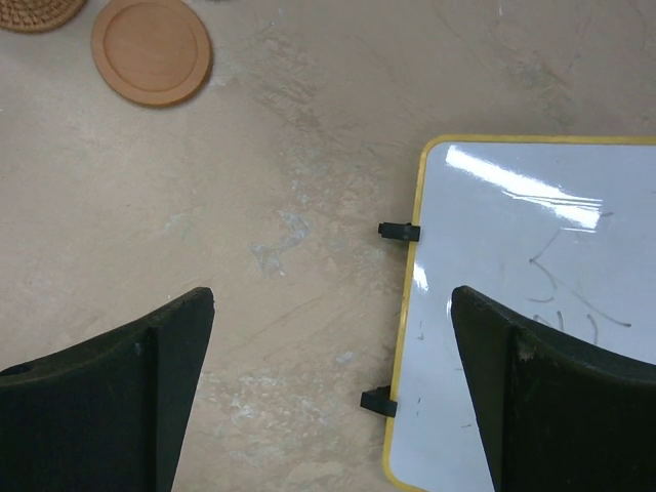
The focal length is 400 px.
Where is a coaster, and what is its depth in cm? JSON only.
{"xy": [151, 48], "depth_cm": 31.8}
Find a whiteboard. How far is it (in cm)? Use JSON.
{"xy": [543, 226], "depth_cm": 30.1}
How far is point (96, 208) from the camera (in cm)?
32.0
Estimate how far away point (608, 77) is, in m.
0.401
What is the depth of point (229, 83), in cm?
33.5
